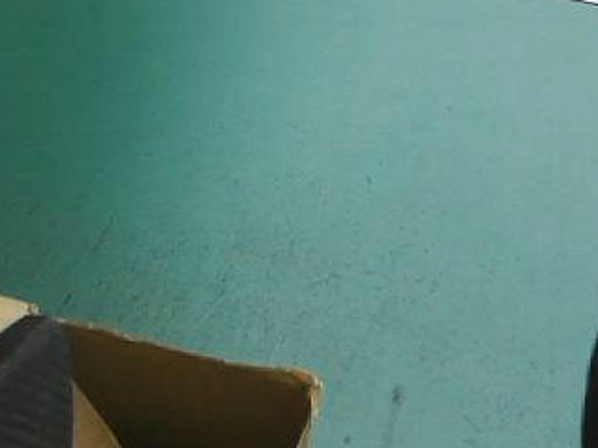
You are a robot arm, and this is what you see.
By my estimate, the spot at pixel x=563, y=435 is 51.4 cm from the camera.
The spot at pixel x=47, y=186 lies at roughly 58.0 cm from the camera.
In camera coordinates, the spot at pixel x=317, y=336 has a depth of 53.6 cm.
The direct distance between the spot at pixel x=143, y=263 and the spot at pixel x=47, y=186 works out to 8.3 cm.
In camera coordinates, the spot at pixel x=285, y=418 has a depth of 37.1 cm.
Seen from the camera, the spot at pixel x=143, y=263 lies at a depth of 55.5 cm.
From the viewpoint of this photo, the spot at pixel x=516, y=164 is 61.8 cm away.
